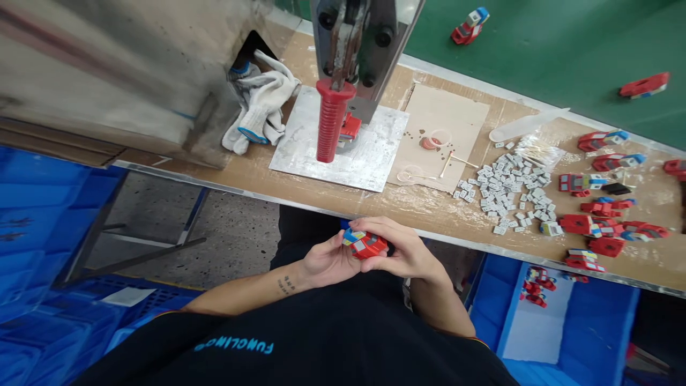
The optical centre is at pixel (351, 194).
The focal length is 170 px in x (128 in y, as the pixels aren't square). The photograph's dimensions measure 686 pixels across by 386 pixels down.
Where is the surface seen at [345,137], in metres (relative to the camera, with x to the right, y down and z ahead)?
(-0.008, -0.094, 0.210)

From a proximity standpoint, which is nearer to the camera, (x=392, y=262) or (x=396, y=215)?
(x=392, y=262)

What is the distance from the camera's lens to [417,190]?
1.047 ft

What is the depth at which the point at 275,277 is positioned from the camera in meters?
0.254

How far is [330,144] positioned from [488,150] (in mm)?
355

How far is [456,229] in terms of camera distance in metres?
0.329

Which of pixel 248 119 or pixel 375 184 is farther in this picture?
pixel 375 184

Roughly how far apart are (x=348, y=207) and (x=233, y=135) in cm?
24.0

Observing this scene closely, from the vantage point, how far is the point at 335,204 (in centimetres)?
30.0

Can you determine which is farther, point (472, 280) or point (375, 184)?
point (472, 280)

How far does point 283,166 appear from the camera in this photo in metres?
0.280

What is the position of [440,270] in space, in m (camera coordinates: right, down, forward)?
(0.121, 0.139, 0.230)

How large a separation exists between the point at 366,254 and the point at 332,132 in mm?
179

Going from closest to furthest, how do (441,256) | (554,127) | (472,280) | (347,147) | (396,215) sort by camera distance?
(347,147)
(396,215)
(554,127)
(472,280)
(441,256)

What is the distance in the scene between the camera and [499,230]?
337mm

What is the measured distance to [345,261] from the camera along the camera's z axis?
0.254 meters

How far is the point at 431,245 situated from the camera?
3.668 feet

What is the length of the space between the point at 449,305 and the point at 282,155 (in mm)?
406

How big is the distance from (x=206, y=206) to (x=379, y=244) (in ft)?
3.849

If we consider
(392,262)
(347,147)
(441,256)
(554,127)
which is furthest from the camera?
(441,256)

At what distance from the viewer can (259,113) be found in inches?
9.07

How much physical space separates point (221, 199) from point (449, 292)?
1191 mm

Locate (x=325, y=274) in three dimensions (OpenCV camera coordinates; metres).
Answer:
(-0.040, 0.154, 0.243)
